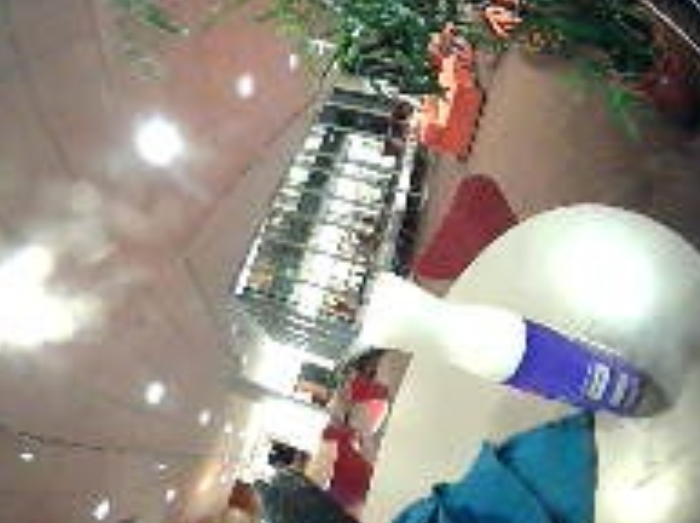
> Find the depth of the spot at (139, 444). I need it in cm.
245.0cm
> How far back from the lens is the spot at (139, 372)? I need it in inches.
98.1in
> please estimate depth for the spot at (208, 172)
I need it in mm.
3284mm
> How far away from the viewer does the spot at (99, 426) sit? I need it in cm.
183.1cm
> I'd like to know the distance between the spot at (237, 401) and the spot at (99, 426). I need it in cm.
377.9cm
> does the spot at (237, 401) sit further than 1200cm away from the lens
no
